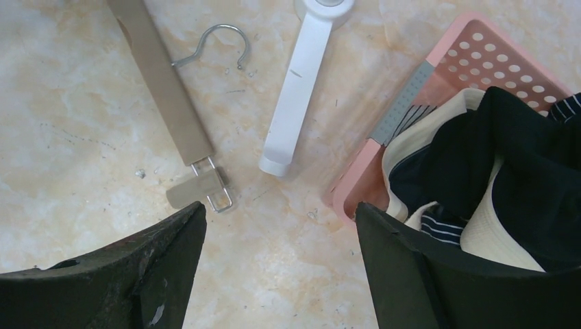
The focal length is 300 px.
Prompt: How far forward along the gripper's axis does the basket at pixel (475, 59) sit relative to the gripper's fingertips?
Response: Roughly 17.7 centimeters.

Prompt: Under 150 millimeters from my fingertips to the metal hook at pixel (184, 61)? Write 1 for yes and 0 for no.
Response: 0

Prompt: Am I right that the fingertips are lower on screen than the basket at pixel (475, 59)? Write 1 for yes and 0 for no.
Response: 1.

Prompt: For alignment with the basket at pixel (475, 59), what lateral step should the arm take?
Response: 18.0 centimeters right.

